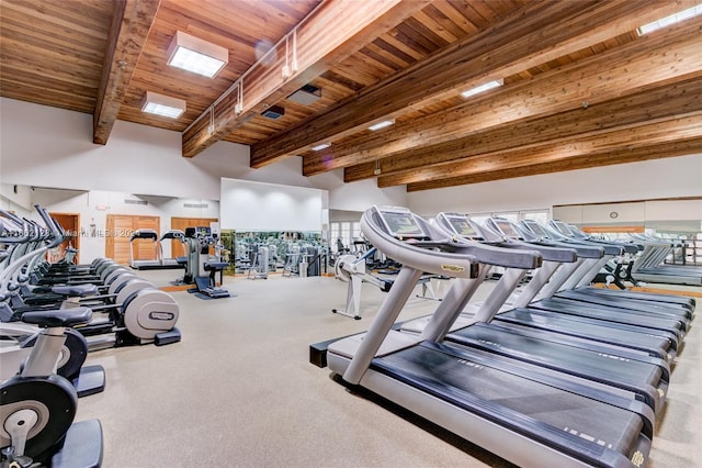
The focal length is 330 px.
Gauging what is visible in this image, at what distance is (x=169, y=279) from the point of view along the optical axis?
26.2 feet

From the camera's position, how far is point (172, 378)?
275 cm

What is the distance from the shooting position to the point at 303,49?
365 cm

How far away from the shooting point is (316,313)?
16.5 feet

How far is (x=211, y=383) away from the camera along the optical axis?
265 centimetres

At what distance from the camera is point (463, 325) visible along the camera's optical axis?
3436mm

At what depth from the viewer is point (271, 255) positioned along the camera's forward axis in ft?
32.3

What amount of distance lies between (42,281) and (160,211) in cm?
310

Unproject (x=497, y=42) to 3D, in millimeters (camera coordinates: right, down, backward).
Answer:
(1634, -2135, -3668)

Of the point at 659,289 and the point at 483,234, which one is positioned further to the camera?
the point at 659,289

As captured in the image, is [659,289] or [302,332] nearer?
[302,332]

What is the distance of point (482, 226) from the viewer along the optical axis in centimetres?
337

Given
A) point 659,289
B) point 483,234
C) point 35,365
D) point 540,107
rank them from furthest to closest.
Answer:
point 659,289
point 540,107
point 483,234
point 35,365

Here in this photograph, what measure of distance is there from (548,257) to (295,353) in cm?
252

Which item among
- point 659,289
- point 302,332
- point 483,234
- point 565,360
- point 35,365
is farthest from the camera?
point 659,289

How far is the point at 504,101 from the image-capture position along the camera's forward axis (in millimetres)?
5363

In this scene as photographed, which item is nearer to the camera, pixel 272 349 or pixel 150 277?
pixel 272 349

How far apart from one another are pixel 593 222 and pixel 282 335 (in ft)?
32.0

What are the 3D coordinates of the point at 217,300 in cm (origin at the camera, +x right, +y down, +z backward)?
(-247, 123, -610)

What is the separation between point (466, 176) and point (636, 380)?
10270mm

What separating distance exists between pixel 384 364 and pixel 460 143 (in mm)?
7249

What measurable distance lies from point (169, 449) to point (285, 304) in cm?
387

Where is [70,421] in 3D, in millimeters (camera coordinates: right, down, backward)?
(-1333, 890, -1564)
